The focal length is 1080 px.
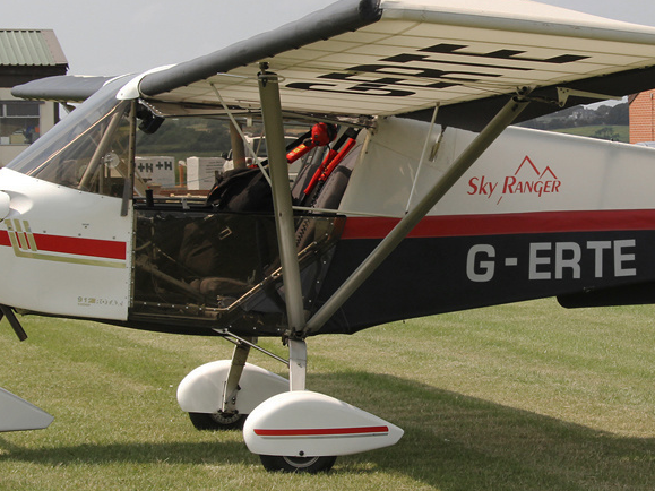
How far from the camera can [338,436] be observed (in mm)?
5953

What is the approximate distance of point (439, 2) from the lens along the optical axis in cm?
428

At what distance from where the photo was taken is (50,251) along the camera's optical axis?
257 inches

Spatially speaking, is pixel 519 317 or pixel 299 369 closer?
pixel 299 369

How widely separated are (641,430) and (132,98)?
3.90m

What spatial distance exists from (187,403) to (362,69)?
111 inches

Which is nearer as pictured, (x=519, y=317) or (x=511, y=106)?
(x=511, y=106)

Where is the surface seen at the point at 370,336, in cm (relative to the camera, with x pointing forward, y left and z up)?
(1131, -45, -95)

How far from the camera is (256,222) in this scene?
270 inches

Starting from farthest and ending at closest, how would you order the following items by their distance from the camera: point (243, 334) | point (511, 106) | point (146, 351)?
point (146, 351) > point (243, 334) > point (511, 106)

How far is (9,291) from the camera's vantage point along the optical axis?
650cm

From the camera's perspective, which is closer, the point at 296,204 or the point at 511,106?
the point at 511,106

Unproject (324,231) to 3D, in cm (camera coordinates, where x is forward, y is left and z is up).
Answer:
(687, 2, 9)

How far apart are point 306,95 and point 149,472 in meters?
2.38

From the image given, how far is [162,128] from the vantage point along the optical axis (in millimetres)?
6939

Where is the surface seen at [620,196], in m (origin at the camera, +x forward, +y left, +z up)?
(6.88, -1.90, 0.32)

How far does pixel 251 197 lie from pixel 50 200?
1.21 m

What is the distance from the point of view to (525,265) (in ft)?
22.5

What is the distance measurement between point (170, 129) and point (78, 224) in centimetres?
94

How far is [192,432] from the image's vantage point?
7249mm

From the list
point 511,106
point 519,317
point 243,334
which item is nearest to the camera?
point 511,106

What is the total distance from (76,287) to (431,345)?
16.0ft

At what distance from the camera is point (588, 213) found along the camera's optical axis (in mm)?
6861
